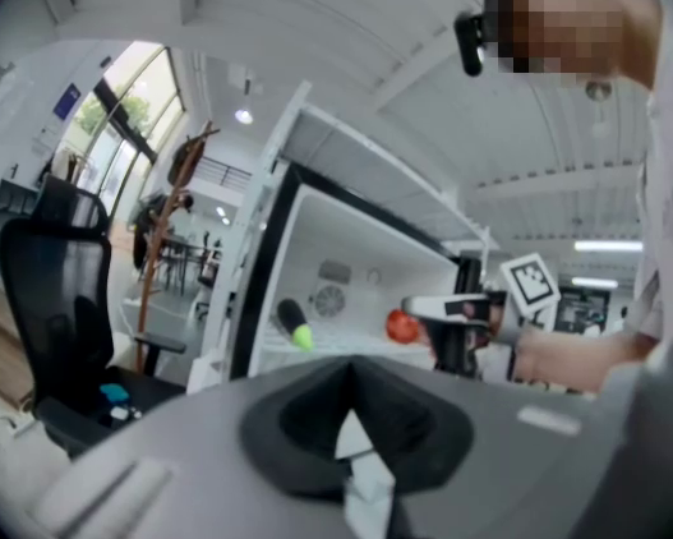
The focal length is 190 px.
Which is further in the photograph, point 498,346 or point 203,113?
point 203,113

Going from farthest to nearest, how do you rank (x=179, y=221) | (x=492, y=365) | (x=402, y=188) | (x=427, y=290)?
(x=179, y=221) > (x=402, y=188) > (x=427, y=290) > (x=492, y=365)

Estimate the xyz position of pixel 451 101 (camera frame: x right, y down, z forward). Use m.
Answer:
(1.009, -1.499, 1.195)

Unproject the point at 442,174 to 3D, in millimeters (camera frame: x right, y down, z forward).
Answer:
(1235, -1114, 1915)

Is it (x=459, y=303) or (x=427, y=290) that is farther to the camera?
(x=427, y=290)

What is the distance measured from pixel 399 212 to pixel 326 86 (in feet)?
4.46

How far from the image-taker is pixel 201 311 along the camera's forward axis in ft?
7.01

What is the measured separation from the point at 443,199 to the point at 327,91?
1.44 metres

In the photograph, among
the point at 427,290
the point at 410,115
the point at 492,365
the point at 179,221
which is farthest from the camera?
the point at 179,221

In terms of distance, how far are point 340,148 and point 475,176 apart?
2.18 m

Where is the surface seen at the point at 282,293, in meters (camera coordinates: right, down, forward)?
(-0.118, 0.052, 0.415)

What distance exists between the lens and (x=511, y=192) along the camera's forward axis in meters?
1.77

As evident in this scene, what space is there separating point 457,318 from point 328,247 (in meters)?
0.32

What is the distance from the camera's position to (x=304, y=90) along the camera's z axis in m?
0.69

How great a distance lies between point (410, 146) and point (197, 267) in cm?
423.4

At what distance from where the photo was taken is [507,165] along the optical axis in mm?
1593

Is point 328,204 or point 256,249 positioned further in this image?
point 328,204

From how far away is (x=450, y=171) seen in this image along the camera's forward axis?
6.463 feet

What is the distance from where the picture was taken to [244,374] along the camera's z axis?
19.8 centimetres

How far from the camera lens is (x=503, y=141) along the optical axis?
1323 mm

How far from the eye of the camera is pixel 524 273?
0.17m

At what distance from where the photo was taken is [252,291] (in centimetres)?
19.8

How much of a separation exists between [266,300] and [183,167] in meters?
0.97
